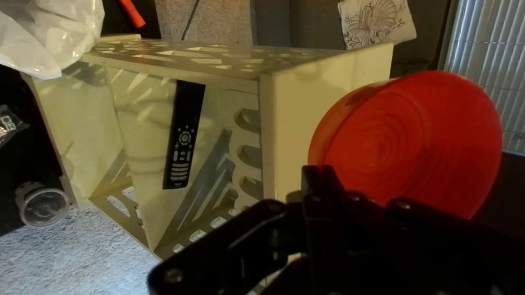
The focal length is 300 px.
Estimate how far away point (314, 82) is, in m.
0.27
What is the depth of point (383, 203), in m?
0.22
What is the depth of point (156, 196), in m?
0.57
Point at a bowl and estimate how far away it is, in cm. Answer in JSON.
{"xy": [410, 139], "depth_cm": 21.0}
